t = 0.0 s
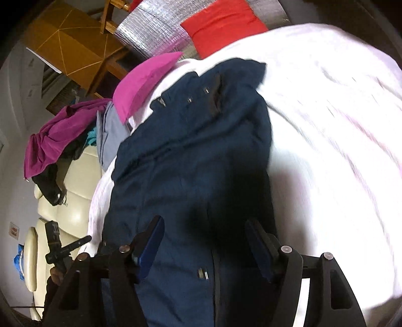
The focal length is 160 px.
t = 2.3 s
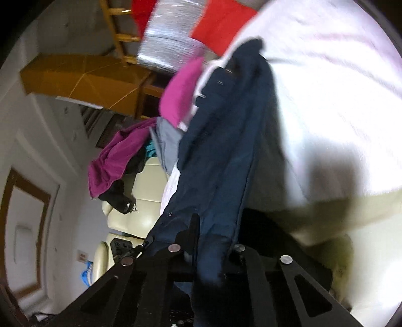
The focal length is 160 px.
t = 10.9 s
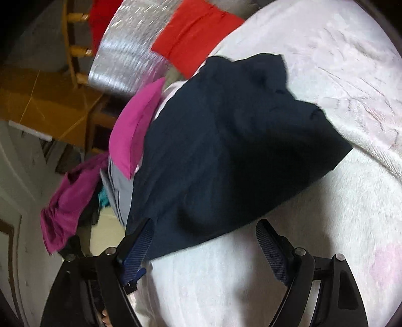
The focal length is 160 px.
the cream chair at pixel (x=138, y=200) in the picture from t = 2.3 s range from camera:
89.9 centimetres.
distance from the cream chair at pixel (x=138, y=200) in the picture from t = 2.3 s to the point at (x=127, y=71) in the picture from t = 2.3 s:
109.1 centimetres.
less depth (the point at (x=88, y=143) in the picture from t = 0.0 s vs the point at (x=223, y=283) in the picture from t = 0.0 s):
The point at (x=223, y=283) in the picture from t = 0.0 s.
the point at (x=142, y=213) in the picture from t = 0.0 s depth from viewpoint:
24.7 centimetres.
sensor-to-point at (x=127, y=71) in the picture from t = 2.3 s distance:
97.9 centimetres.
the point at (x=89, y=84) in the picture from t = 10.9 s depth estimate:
67.7 centimetres.
